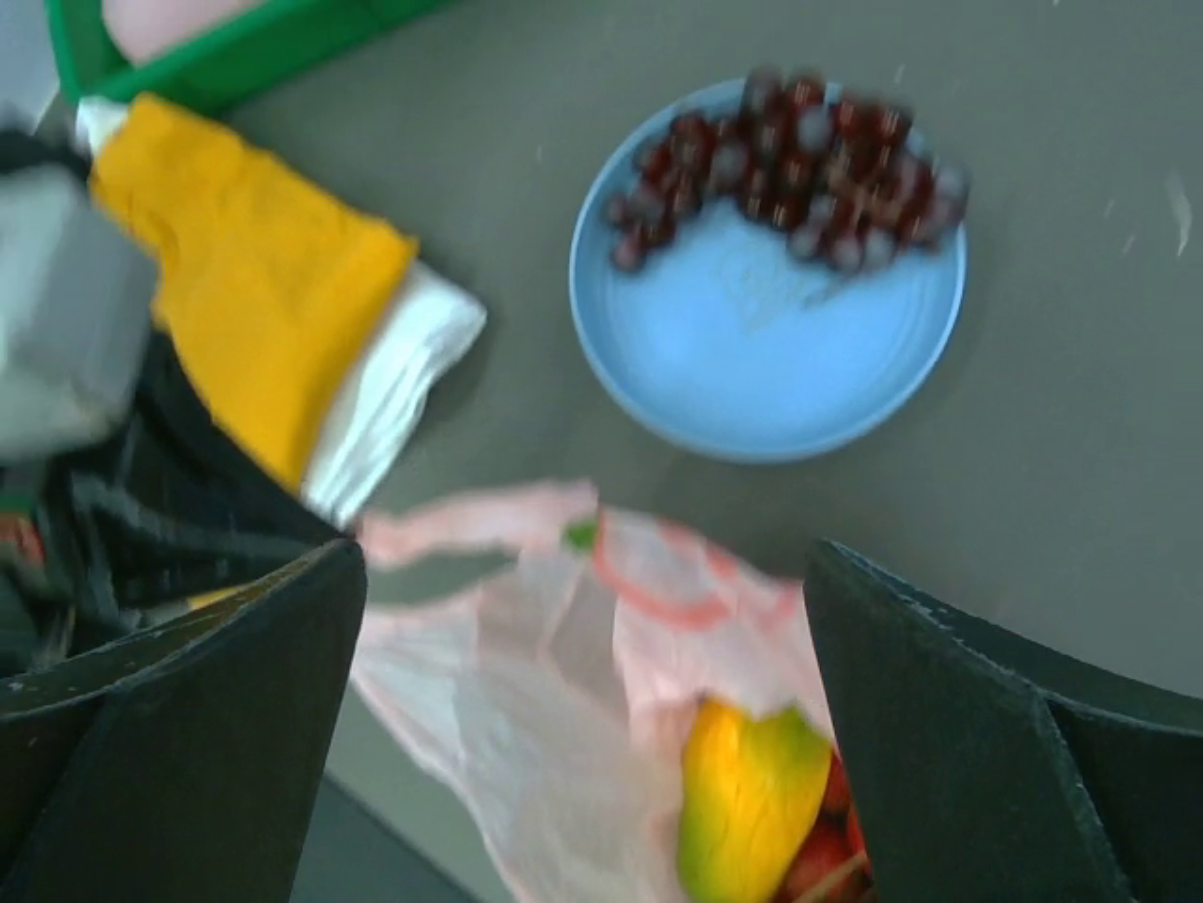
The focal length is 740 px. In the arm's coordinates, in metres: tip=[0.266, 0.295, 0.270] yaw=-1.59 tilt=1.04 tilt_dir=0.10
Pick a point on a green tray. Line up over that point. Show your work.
Green tray: at (249, 55)
Spot straight below the gripper: (647, 564)
Error right in the picture ≈ -0.253 m
Error up in the picture ≈ 0.306 m
Picture right, in the arm's axes = (cos(yaw), sin(yaw)) = (cos(-1.59), sin(-1.59)) = (-0.019, -1.000)
Picture up, in the arm's axes = (-sin(yaw), cos(yaw)) = (1.000, -0.019)
Move = error right × picture right + error up × picture up = -0.253 × (-0.019, -1.000) + 0.306 × (1.000, -0.019) = (0.311, 0.247) m
Goal = tip + move = (0.266, 0.295) + (0.311, 0.247) = (0.577, 0.542) m
Length of the move = √(0.311² + 0.247²) = 0.397 m
Lined up before moving (within 0.02 m)? 0.397 ≥ 0.02, so no
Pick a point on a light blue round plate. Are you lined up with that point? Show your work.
Light blue round plate: at (707, 347)
Spot straight below the gripper: (647, 564)
Error right in the picture ≈ 0.016 m
Error up in the picture ≈ 0.119 m
Picture right, in the arm's axes = (cos(yaw), sin(yaw)) = (cos(-1.59), sin(-1.59)) = (-0.019, -1.000)
Picture up, in the arm's axes = (-sin(yaw), cos(yaw)) = (1.000, -0.019)
Move = error right × picture right + error up × picture up = 0.016 × (-0.019, -1.000) + 0.119 × (1.000, -0.019) = (0.119, -0.018) m
Goal = tip + move = (0.266, 0.295) + (0.119, -0.018) = (0.385, 0.277) m
Length of the move = √(0.119² + (-0.018)²) = 0.120 m
Lined up (within 0.02 m)? 0.120 ≥ 0.02, so no
